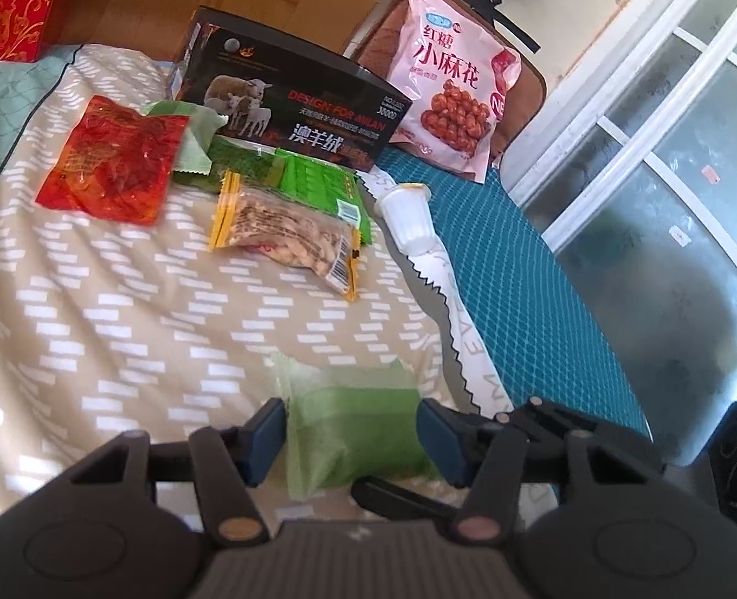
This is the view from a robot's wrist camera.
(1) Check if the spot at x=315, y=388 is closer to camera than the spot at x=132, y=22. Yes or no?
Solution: Yes
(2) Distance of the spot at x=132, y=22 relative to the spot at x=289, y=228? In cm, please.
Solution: 37.9 cm
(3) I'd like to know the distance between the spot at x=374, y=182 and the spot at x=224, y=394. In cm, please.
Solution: 27.2 cm
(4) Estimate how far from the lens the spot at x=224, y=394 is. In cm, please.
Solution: 15.0 cm
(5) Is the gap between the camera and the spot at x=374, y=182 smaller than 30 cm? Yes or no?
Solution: No
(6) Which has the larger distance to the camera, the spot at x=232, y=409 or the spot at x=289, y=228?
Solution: The spot at x=289, y=228
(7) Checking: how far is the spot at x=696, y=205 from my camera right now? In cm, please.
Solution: 45.6 cm
